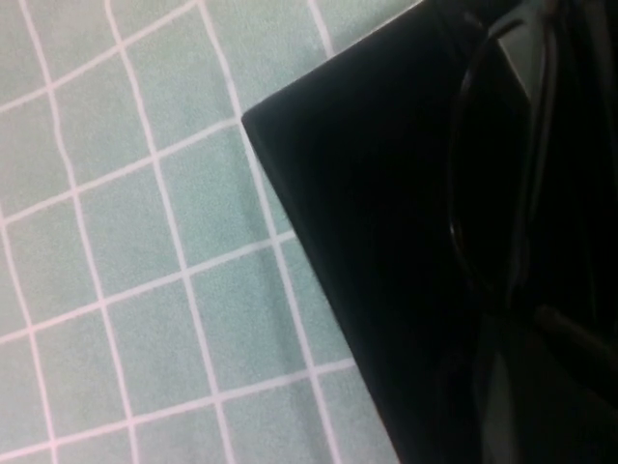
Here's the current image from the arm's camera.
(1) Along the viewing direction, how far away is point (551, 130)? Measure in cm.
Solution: 15.1
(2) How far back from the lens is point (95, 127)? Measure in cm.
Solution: 23.9
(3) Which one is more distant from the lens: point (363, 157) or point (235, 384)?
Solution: point (235, 384)
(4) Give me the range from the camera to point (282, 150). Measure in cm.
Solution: 17.4
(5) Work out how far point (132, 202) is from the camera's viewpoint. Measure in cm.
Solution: 23.1
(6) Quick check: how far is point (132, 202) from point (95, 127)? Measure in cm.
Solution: 3.6
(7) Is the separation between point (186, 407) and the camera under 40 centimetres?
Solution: yep
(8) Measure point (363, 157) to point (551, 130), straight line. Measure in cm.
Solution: 4.9
